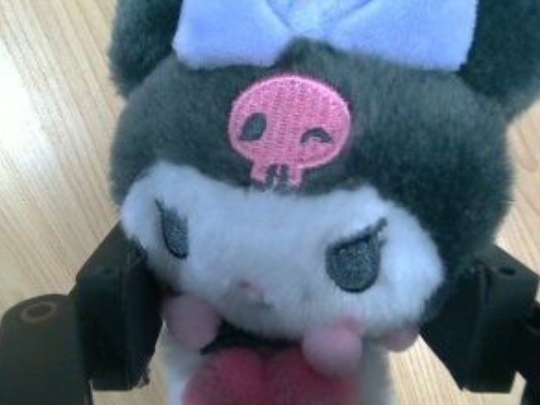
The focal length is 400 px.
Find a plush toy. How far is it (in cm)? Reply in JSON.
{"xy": [311, 174], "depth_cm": 6.0}
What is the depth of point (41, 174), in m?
0.216
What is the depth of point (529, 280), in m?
0.068
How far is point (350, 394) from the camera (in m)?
0.067
